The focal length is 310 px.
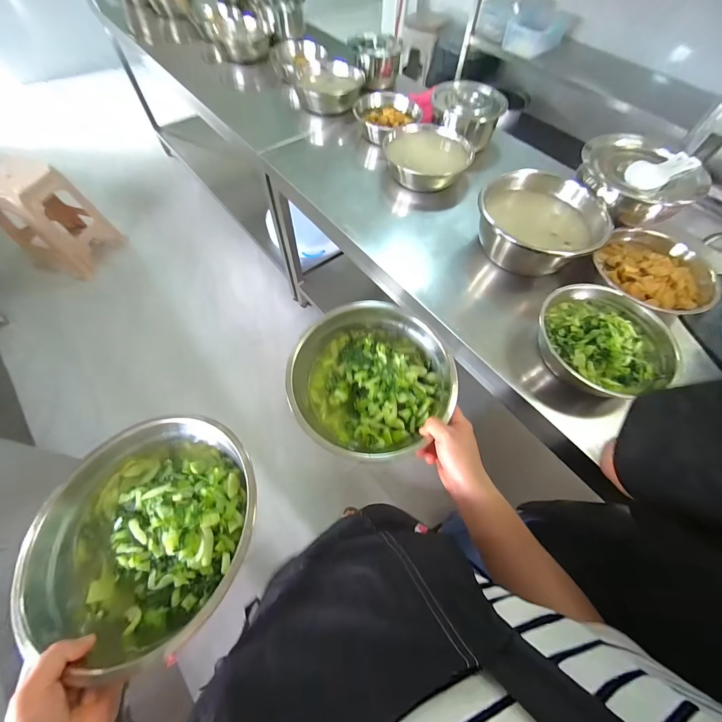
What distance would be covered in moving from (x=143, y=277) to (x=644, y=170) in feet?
7.53

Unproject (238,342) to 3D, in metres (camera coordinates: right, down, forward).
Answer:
(-0.611, -0.094, 1.547)

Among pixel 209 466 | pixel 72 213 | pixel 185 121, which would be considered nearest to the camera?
pixel 209 466

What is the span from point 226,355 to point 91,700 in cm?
134.1

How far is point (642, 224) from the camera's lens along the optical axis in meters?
0.81

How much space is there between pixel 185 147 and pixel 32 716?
2706 mm

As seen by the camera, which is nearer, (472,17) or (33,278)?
(33,278)

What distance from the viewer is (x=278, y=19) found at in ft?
4.36

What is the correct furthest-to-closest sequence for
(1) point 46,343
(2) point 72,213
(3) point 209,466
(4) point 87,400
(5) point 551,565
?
1. (2) point 72,213
2. (1) point 46,343
3. (4) point 87,400
4. (3) point 209,466
5. (5) point 551,565

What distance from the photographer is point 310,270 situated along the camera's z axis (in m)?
1.53

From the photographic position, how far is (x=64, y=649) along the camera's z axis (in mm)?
261

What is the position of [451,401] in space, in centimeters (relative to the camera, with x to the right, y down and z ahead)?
(12.3, 5.5, 42.3)

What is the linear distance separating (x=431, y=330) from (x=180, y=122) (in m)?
2.53

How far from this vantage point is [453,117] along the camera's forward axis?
0.98 m

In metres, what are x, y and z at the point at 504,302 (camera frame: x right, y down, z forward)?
(0.422, -0.171, 0.913)

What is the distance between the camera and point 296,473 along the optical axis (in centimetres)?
139.4

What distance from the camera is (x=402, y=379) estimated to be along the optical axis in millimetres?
454

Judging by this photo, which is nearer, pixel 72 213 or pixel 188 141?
pixel 72 213

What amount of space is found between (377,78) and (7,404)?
2.15 m

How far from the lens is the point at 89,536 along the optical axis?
0.35 m

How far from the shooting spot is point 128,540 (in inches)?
13.15

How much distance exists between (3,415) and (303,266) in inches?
59.62

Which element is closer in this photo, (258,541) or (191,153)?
(258,541)
